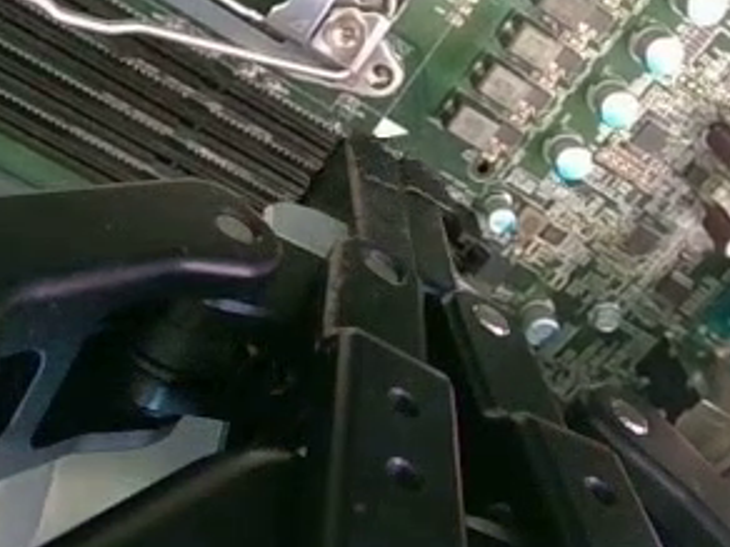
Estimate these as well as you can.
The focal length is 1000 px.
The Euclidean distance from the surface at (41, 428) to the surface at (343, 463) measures 3.6 centimetres.
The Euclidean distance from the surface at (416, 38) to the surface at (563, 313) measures 8.0 centimetres.
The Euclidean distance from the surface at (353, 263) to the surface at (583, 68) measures 11.4 centimetres.
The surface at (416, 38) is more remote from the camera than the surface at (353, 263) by 8.8 centimetres.
